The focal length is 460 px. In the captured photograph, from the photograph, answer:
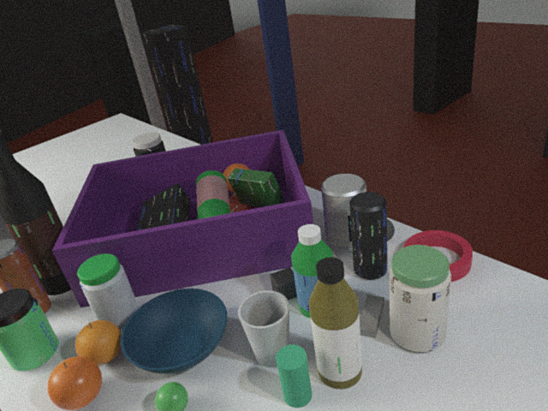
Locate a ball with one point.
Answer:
(171, 397)

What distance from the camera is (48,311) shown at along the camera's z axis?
2.513 feet

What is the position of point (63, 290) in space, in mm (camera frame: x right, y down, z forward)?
(-363, 147, 799)

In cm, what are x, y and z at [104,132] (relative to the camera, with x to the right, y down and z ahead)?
(-53.7, -23.1, 146.0)

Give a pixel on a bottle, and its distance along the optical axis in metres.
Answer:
[336,326], 0.508 metres

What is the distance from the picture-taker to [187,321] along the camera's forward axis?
692 millimetres

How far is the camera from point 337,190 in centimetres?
75.0

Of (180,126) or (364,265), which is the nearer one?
(364,265)

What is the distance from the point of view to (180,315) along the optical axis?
69.6cm

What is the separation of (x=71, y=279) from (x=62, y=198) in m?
0.444

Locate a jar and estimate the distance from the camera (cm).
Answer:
(107,289), 66.5 cm

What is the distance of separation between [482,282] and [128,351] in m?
0.514

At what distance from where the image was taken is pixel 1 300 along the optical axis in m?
0.639

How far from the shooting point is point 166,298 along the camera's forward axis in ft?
2.284

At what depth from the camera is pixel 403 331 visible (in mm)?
583

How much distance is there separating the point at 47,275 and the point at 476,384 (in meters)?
0.668

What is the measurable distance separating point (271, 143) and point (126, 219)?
34.7 centimetres

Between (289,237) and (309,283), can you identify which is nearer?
(309,283)

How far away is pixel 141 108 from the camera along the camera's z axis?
7.995 ft

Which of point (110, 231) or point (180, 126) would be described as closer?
point (110, 231)

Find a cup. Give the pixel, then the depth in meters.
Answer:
[265,314], 0.623 meters
